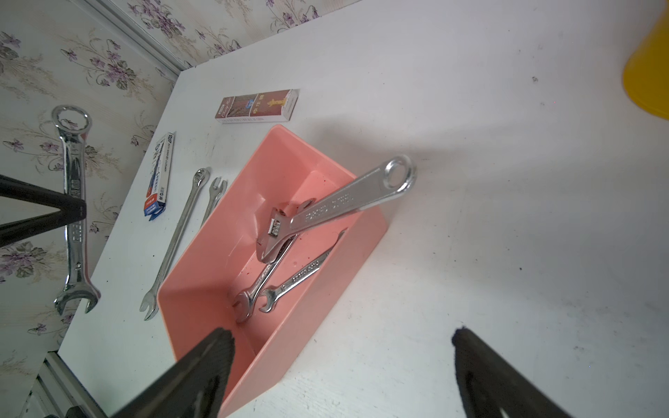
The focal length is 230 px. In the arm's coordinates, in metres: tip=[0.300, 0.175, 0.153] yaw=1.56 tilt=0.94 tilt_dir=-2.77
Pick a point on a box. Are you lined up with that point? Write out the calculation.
Box: at (268, 106)
Where the gripper would land, going straight down: (408, 324)
Error right in the picture ≈ -0.200 m
Error up in the picture ≈ 0.313 m
Picture right, in the arm's axes = (cos(yaw), sin(yaw)) = (cos(1.56), sin(1.56)) = (0.011, 1.000)
Picture up, in the arm's axes = (-sin(yaw), cos(yaw)) = (-1.000, 0.011)
Move = error right × picture right + error up × picture up = -0.200 × (0.011, 1.000) + 0.313 × (-1.000, 0.011) = (-0.315, -0.197) m
Target = tip + move = (0.300, 0.175) + (-0.315, -0.197) = (-0.015, -0.022) m
Length of the move = √((-0.315)² + (-0.197)²) = 0.372 m
Lined up (within 0.02 m)? 0.372 ≥ 0.02, so no
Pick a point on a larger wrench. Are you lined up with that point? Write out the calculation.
Larger wrench: at (373, 189)
Where the gripper would land, going straight down: (408, 324)
Error right in the picture ≈ 0.004 m
Error up in the picture ≈ 0.085 m
Picture right, in the arm's axes = (cos(yaw), sin(yaw)) = (cos(1.56), sin(1.56)) = (0.011, 1.000)
Picture up, in the arm's axes = (-sin(yaw), cos(yaw)) = (-1.000, 0.011)
Move = error right × picture right + error up × picture up = 0.004 × (0.011, 1.000) + 0.085 × (-1.000, 0.011) = (-0.085, 0.005) m
Target = tip + move = (0.300, 0.175) + (-0.085, 0.005) = (0.215, 0.180) m
Length of the move = √((-0.085)² + 0.005²) = 0.085 m
Lined up (within 0.02 m)? 0.085 ≥ 0.02, so no
